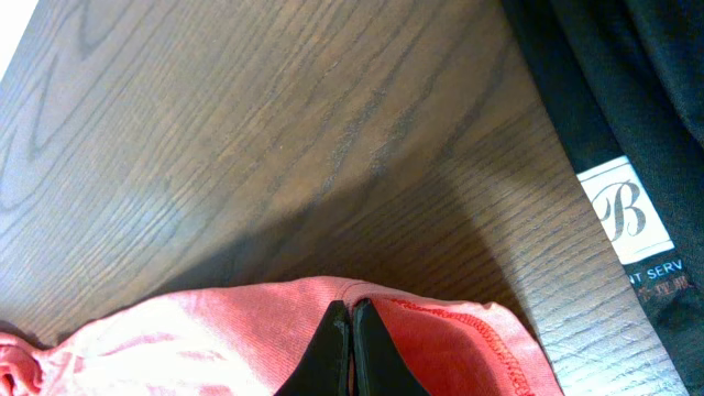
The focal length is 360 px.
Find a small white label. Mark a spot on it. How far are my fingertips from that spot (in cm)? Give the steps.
Where the fingertips would meet: pixel (348, 327), depth ≈ 9.5 cm
Small white label: pixel (631, 223), depth ≈ 12.8 cm
Ahead = object depth - fingertip depth = 12.8 - 9.5 = 3.3 cm
Right of the fingertips ≈ 10.3 cm
Down from the fingertips ≈ -2.5 cm
Distance = sqrt(ahead^2 + right^2 + down^2) = sqrt(3.3^2 + 10.3^2 + (-2.5)^2) = 11.1 cm
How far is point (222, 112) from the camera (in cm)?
22.6
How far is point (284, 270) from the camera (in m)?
0.209
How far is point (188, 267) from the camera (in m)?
0.249
